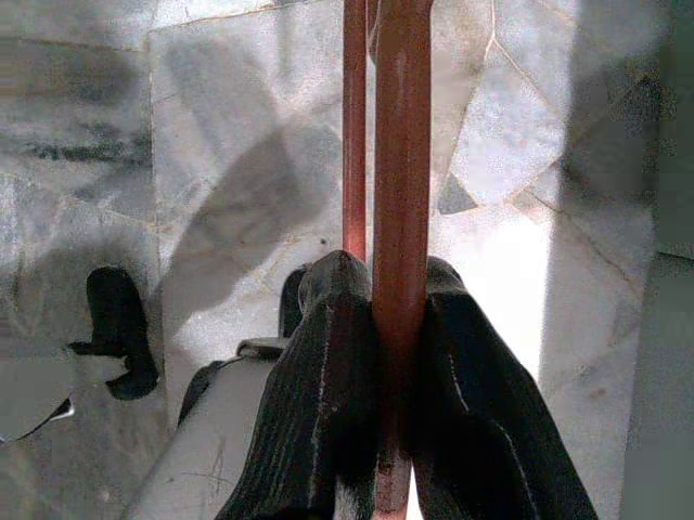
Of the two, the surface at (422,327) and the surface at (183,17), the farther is the surface at (183,17).
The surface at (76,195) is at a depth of 62.3 cm.
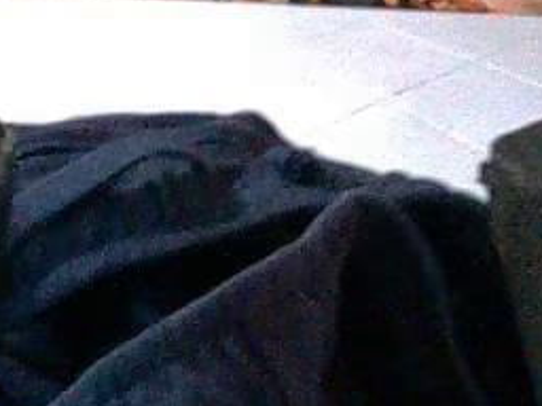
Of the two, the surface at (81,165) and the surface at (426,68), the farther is the surface at (426,68).
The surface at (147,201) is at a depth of 17.4 cm.
